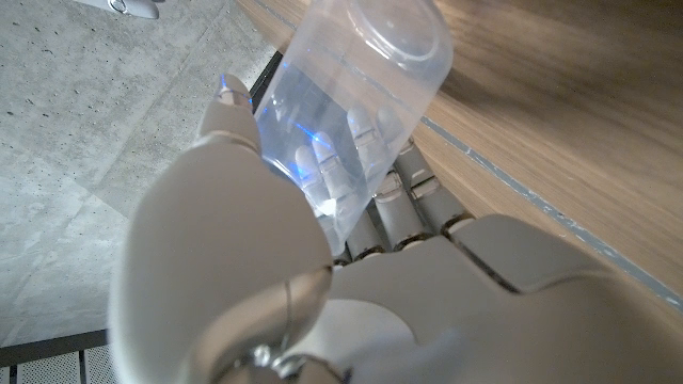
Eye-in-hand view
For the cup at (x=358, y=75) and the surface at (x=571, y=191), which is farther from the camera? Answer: surface at (x=571, y=191)
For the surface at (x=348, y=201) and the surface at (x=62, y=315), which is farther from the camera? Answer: surface at (x=62, y=315)
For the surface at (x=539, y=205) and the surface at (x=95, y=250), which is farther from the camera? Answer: surface at (x=95, y=250)
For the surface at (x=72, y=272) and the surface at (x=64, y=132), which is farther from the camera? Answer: surface at (x=72, y=272)
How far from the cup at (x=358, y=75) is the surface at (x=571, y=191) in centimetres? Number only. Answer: 14.9
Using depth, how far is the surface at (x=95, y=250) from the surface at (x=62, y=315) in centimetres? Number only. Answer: 38.3
